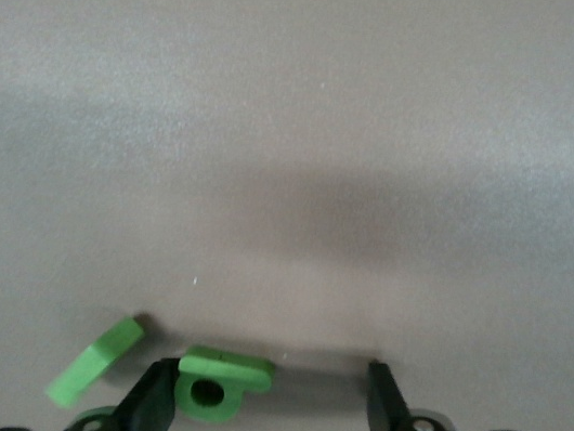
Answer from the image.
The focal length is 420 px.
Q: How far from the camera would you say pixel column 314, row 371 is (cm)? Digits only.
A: 14.9
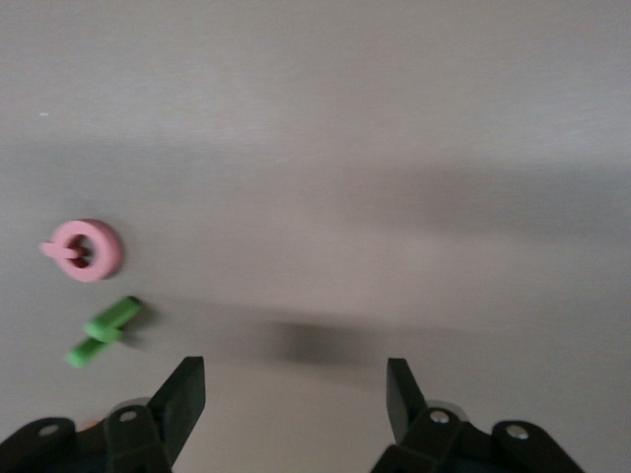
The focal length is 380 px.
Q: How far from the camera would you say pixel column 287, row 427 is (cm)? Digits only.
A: 21.1
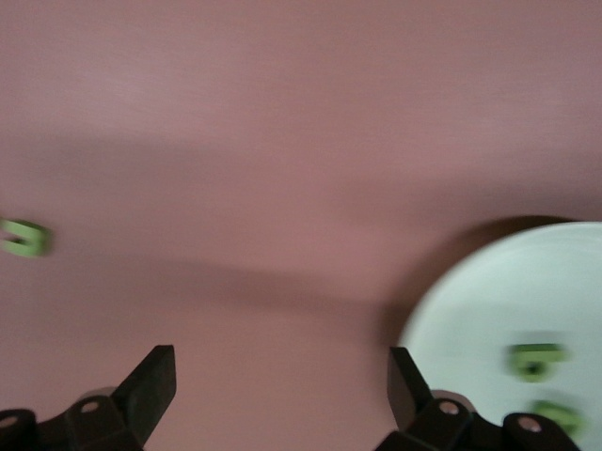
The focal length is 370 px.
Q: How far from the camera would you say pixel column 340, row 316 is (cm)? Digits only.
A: 25.2
